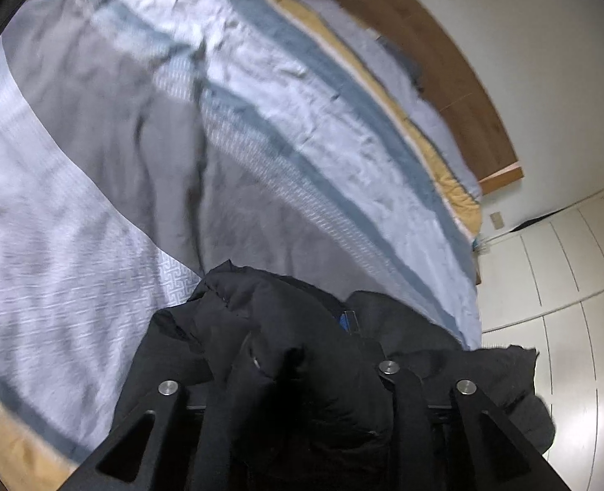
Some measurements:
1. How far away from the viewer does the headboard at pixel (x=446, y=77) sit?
1.028 m
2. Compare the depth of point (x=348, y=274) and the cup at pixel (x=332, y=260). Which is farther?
I can't see the cup here.
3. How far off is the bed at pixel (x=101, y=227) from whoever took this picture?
0.163 m
